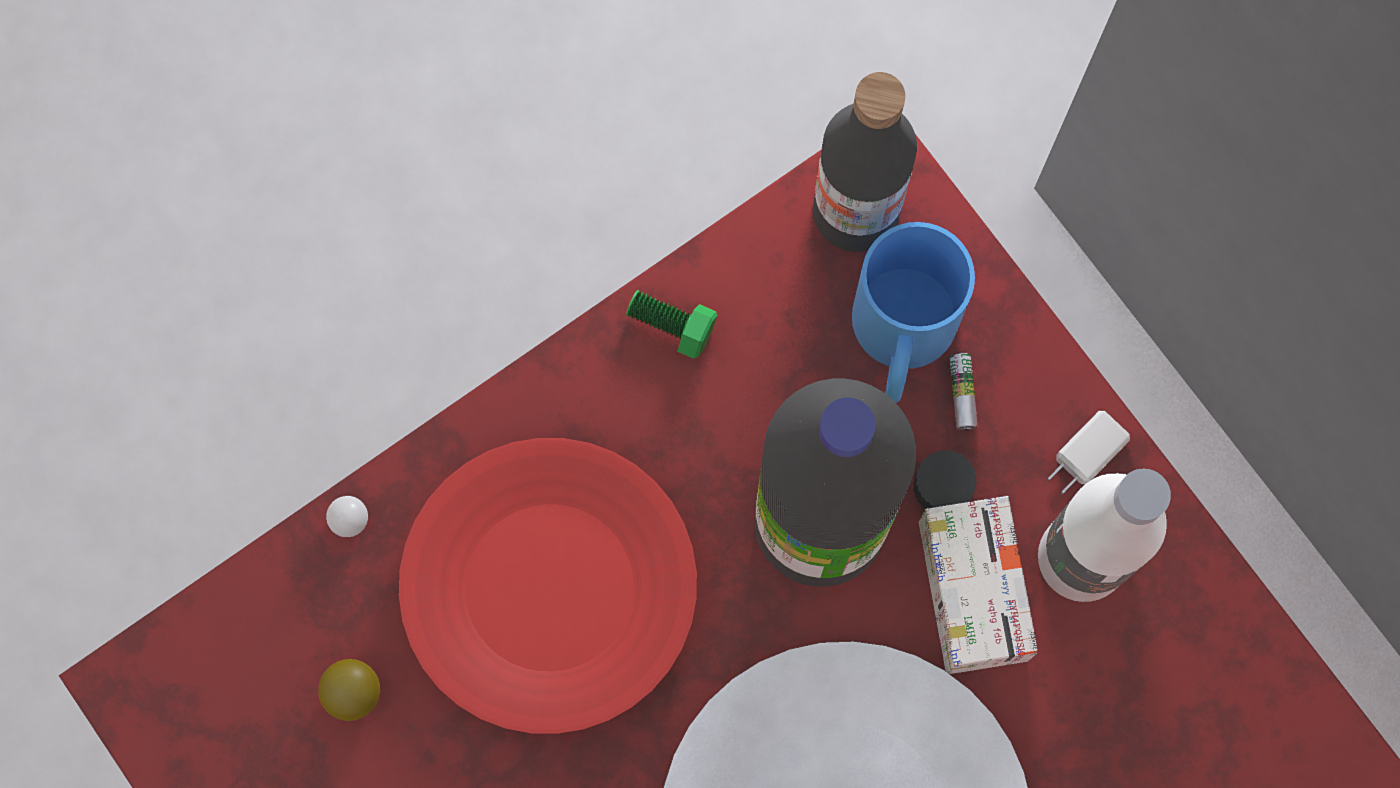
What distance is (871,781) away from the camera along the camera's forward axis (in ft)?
5.217

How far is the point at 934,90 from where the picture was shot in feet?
7.938

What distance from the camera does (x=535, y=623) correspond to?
1.613 metres

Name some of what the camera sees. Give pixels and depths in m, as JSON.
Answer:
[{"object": "charger", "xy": [1092, 448], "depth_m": 1.626}, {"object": "bottle", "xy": [865, 165], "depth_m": 1.518}]

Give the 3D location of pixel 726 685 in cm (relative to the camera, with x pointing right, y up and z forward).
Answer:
(1.7, -18.9, 158.7)

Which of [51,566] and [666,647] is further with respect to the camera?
[51,566]

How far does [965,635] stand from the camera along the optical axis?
1.563 metres

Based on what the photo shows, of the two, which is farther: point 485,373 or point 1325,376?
point 485,373

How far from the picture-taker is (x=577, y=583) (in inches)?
63.74

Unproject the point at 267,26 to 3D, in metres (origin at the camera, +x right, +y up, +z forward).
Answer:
(-0.431, 0.366, 2.434)

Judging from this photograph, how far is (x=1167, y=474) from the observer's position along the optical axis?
5.378ft

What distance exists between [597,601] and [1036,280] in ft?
2.926

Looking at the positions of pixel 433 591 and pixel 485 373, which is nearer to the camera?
pixel 433 591

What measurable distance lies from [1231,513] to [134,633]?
3.713ft

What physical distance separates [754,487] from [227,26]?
1038mm

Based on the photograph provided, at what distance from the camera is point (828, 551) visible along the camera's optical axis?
1478 millimetres

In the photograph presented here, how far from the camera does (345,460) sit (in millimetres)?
2337

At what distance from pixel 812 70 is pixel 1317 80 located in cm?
80.3
